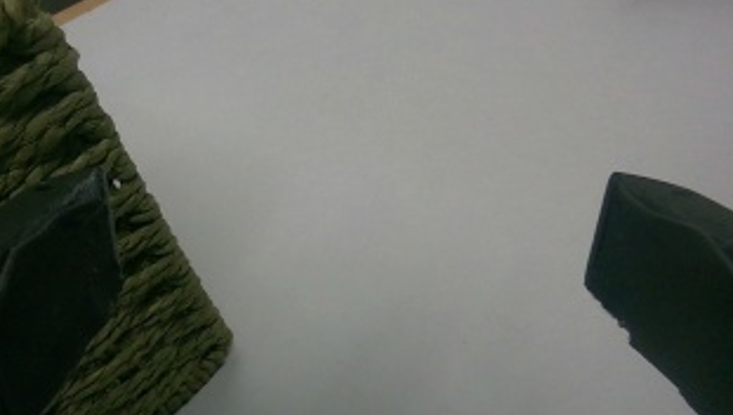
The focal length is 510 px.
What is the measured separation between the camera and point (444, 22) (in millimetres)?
313

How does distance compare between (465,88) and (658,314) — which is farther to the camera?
(465,88)

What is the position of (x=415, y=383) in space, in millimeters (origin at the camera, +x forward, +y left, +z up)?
(150, -14, -51)

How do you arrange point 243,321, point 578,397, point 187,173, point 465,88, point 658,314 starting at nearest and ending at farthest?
1. point 658,314
2. point 578,397
3. point 243,321
4. point 187,173
5. point 465,88

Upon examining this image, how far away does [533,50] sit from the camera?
0.908ft

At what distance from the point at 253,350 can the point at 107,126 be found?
0.289 ft

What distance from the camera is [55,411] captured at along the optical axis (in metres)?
0.12

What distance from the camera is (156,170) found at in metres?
0.23

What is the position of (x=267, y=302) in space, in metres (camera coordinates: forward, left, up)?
(0.175, 0.035, -0.033)

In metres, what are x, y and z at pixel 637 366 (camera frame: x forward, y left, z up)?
(0.149, -0.075, -0.044)

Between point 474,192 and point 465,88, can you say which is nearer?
point 474,192

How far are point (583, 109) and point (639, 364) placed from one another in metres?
0.12

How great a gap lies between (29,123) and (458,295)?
0.13 m

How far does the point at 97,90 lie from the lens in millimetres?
304

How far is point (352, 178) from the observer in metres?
0.22

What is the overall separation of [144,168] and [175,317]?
122 mm

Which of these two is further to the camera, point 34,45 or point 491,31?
point 491,31

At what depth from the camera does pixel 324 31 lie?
1.060ft

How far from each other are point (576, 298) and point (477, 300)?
1.18 inches

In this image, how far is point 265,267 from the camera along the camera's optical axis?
0.612ft

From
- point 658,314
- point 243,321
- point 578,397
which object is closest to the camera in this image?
point 658,314

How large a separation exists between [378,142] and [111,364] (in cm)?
14.7

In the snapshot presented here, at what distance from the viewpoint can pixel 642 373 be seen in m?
0.15
